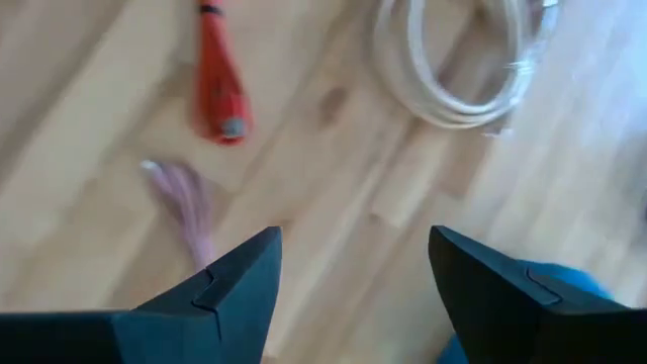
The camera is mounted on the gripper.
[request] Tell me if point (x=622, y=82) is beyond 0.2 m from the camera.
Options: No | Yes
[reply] Yes
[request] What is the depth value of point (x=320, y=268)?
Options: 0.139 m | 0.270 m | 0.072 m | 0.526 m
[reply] 0.270 m
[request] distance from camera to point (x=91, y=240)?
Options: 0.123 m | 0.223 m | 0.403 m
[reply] 0.223 m
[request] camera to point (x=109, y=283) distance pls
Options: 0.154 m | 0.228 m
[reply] 0.228 m
